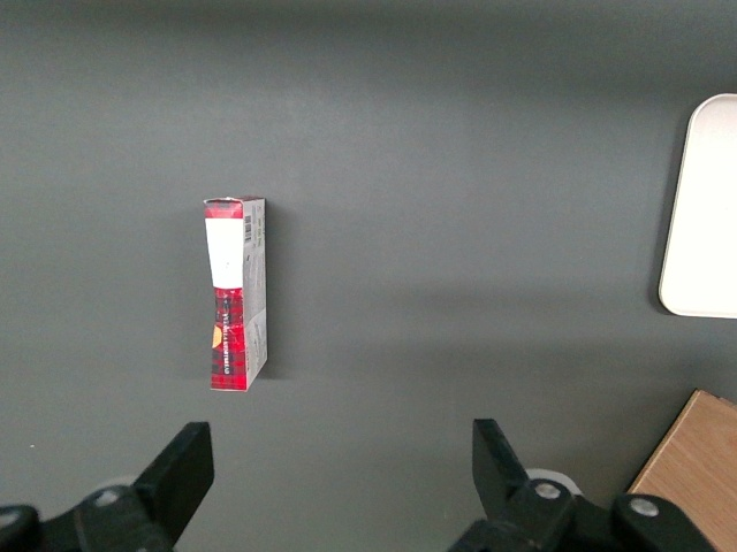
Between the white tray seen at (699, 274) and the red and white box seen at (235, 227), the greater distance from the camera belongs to the white tray.
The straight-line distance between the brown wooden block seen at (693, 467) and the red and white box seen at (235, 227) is 591 mm.
